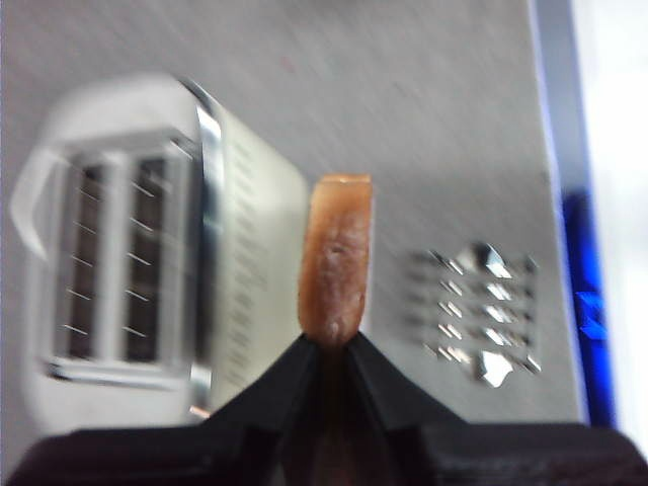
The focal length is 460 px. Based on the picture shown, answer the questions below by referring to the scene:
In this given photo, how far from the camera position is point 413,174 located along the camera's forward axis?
17.60 inches

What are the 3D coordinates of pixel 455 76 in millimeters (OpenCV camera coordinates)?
(120, -162, 448)

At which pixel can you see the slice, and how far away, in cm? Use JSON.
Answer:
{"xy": [334, 258], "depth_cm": 11.5}

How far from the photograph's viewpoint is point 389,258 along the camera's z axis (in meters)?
0.441

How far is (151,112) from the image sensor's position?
0.321m

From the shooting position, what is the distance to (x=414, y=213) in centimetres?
44.0

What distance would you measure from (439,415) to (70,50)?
0.725 metres

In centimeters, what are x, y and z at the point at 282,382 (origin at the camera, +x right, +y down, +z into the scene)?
(-1.0, 2.8, 9.4)

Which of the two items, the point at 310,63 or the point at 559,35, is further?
the point at 310,63

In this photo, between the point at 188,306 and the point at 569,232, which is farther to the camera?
the point at 569,232

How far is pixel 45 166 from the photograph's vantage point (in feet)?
1.154

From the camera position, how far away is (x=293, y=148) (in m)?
0.496

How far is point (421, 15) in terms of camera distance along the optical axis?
468mm

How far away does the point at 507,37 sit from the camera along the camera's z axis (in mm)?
436

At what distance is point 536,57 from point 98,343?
435 millimetres

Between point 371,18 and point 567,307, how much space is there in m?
0.344

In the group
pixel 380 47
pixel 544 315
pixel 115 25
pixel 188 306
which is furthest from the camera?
pixel 115 25

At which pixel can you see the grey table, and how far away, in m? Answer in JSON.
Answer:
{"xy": [425, 122], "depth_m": 0.451}

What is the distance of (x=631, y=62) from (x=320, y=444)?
44.7 cm
